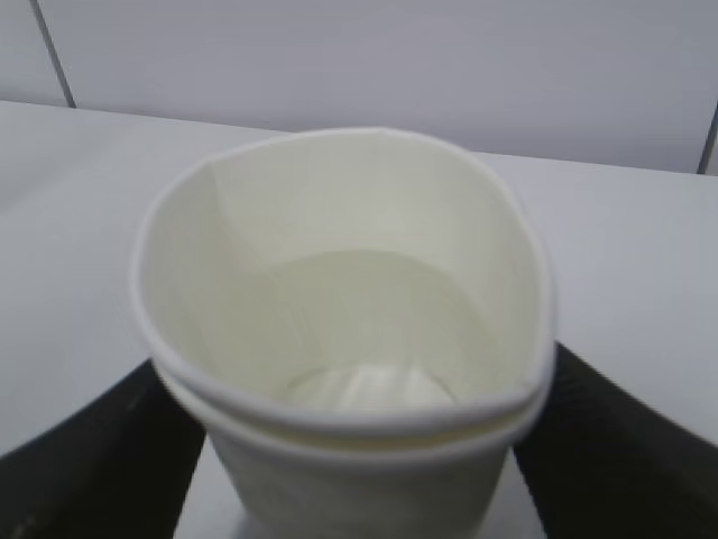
To line the gripper up with the cup, it should move 0.6 cm left and 3.2 cm down.
Along the gripper's pointing direction, the cup lies ahead of the fingertips by 2.7 cm.
